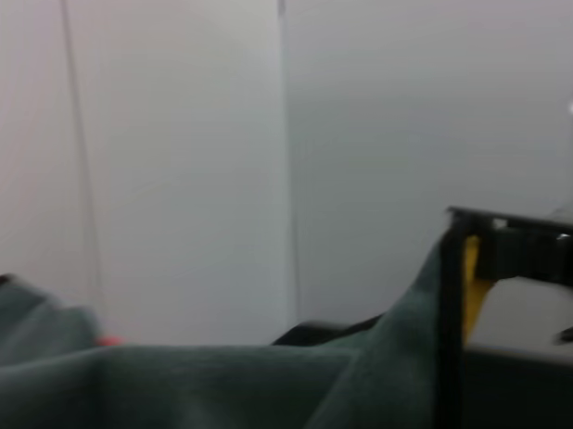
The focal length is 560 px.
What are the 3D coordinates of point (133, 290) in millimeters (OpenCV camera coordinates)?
(-162, 81, 600)

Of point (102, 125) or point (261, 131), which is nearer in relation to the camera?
point (102, 125)

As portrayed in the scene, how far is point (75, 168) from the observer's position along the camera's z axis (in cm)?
52.0

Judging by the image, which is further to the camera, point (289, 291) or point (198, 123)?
point (289, 291)

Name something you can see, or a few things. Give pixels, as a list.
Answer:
- grey towel [178,387]

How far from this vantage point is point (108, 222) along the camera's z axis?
21.84 inches

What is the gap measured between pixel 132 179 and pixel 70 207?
0.247 feet

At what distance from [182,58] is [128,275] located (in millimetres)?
246

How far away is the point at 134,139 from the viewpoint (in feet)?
1.88

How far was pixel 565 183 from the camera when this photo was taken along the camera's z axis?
2.409ft

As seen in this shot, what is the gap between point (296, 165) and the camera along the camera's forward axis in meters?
0.83

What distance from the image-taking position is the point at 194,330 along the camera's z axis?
2.335ft

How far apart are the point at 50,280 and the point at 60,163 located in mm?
105

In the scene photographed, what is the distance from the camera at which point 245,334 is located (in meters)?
0.81

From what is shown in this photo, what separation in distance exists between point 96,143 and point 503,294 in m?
0.58

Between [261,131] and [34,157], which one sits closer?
[34,157]

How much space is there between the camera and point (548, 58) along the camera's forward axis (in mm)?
704

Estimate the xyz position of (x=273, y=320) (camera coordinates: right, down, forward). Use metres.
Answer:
(-0.021, 0.164, 0.874)
